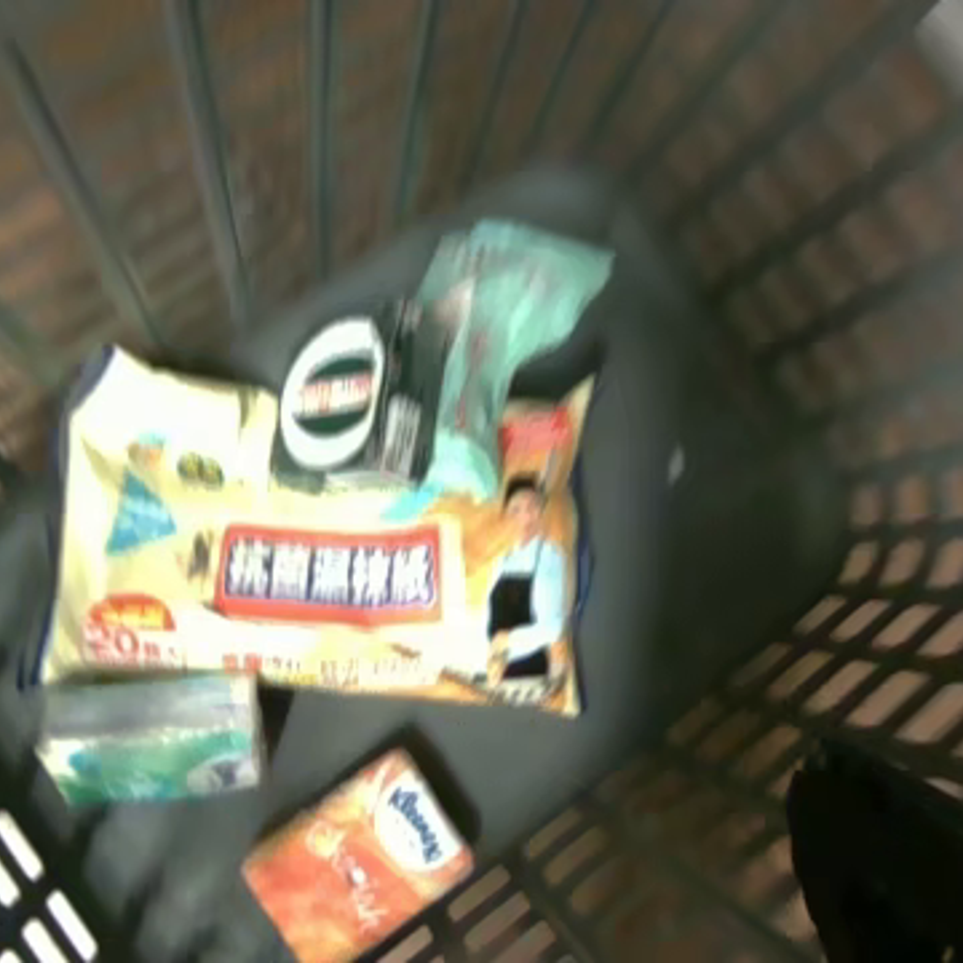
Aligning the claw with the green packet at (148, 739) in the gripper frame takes 3 inches to the left and 5 inches down.
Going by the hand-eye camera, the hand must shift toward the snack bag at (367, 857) down.
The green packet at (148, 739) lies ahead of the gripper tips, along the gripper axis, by 6 inches.
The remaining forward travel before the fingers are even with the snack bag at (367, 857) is 6 inches.
